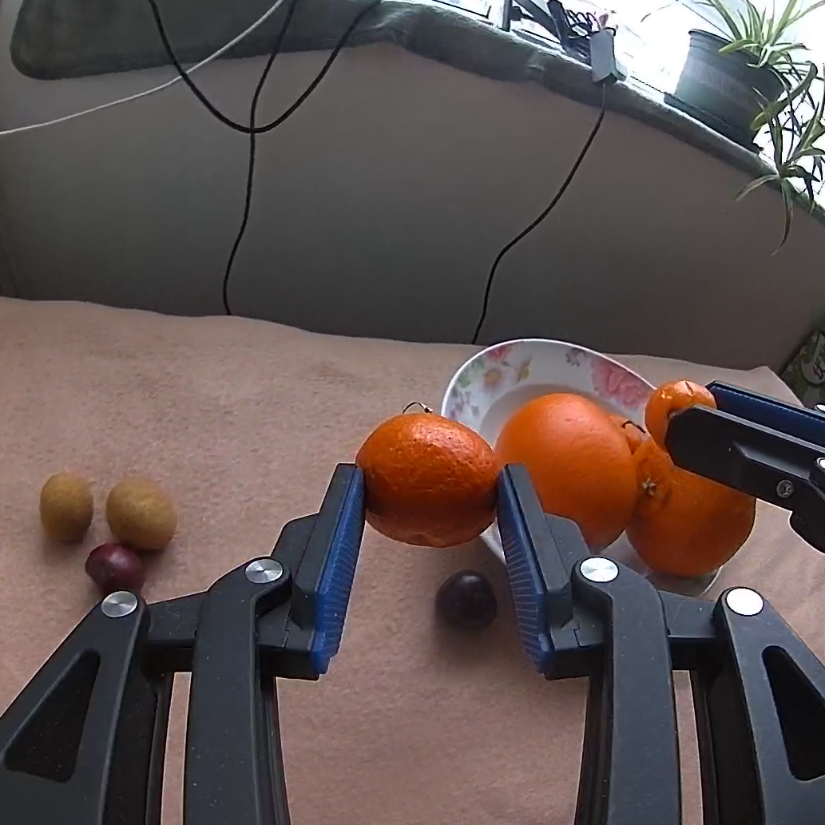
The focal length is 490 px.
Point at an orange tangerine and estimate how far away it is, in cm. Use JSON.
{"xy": [427, 476], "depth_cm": 11.3}
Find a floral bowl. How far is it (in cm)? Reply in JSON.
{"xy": [488, 370], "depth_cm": 26.9}
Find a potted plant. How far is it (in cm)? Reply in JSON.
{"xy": [728, 76], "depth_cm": 42.9}
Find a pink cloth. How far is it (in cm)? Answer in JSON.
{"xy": [41, 396], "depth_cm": 18.8}
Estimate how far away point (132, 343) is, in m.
0.234
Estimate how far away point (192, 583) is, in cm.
16.0
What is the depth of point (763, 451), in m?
0.106
